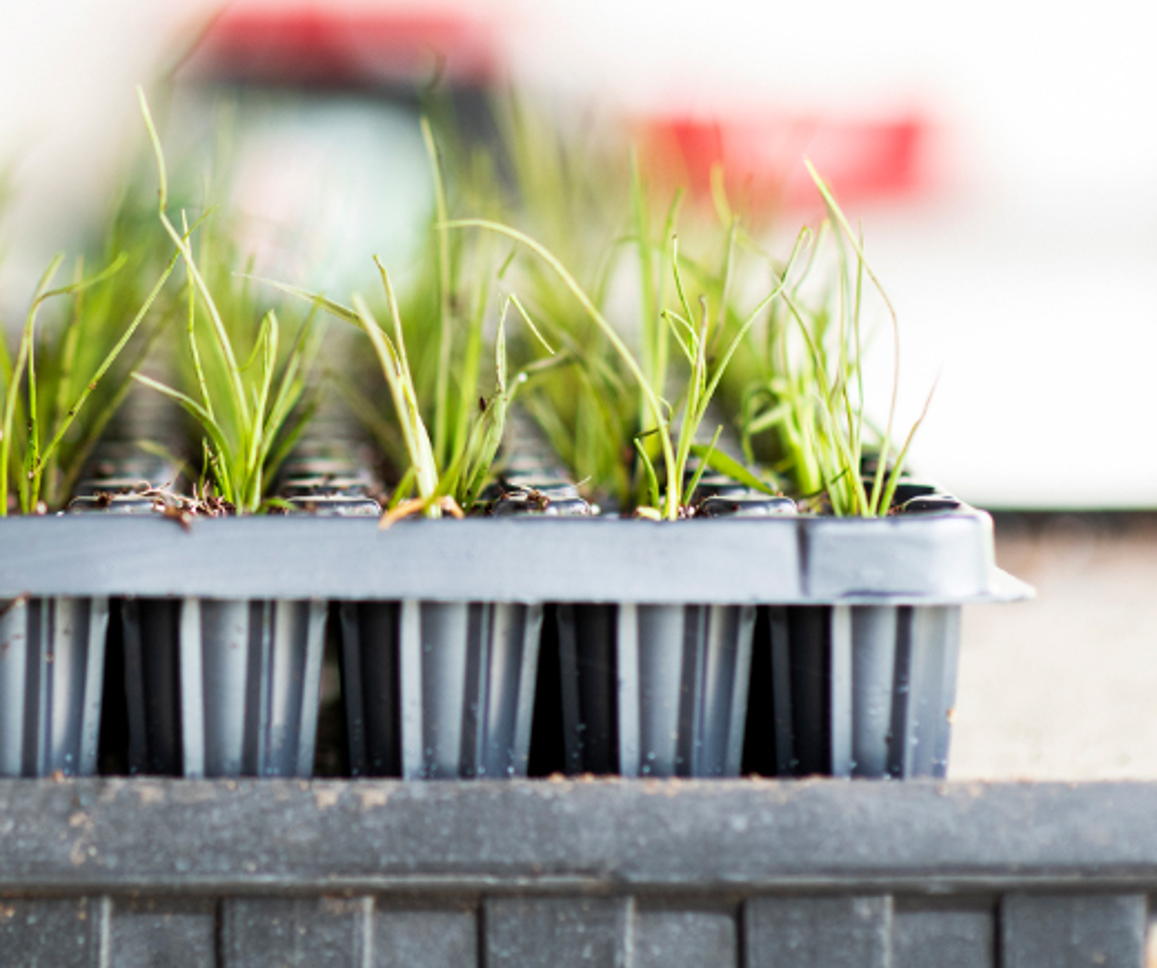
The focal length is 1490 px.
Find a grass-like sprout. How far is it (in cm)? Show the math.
Location: (230, 383)
Edges: (141, 94), (265, 504)
Span in the image = √((265 − 141)² + (504 − 94)²) = 428 px
Physical span ≈ 7.5 cm
Distance = focal length × physical span / span in the image = 1490 × 7.5 / 428 = 26.1 cm
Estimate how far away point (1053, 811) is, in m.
0.22
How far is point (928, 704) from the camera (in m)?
0.24
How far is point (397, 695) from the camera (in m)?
0.24
